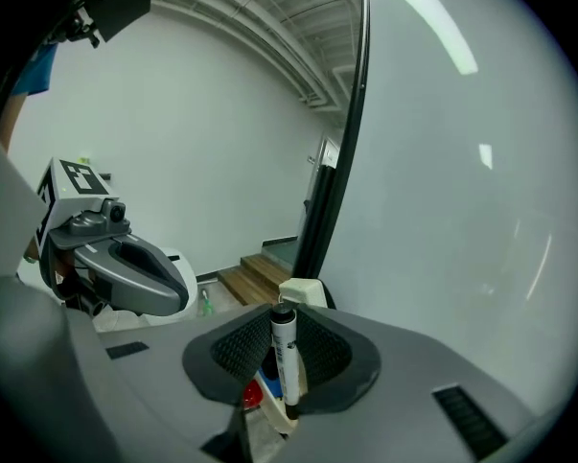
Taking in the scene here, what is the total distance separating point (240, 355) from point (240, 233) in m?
1.672

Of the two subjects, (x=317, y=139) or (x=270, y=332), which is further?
(x=317, y=139)

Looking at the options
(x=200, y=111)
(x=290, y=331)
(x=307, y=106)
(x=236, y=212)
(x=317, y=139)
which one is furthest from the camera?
(x=317, y=139)

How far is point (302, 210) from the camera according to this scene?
2.523 m

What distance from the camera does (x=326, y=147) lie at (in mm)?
2432

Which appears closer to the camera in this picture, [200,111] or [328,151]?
[200,111]

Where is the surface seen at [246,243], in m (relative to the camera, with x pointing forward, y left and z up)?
(1.775, 0.531, -0.158)

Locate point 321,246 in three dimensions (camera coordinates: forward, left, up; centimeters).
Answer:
(17.4, -4.0, -1.9)

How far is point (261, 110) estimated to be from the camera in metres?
1.268

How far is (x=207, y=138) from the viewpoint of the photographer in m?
1.004

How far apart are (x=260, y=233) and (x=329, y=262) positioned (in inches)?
70.38

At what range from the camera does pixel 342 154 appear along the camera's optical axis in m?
0.150

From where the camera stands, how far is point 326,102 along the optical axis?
5.177 feet

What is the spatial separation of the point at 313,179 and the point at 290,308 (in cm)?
261.2

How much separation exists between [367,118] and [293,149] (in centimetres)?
199.6

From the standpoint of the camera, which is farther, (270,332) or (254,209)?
(254,209)

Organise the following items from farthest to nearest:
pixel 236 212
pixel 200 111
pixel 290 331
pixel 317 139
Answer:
1. pixel 317 139
2. pixel 236 212
3. pixel 200 111
4. pixel 290 331

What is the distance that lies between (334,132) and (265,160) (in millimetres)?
1849

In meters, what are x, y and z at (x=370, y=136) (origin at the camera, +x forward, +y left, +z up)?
(0.130, -0.089, 0.103)

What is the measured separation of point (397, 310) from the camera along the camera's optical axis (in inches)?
4.13

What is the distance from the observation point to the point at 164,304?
8.7 centimetres

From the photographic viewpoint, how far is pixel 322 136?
88.41 inches

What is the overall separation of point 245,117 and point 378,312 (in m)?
1.686
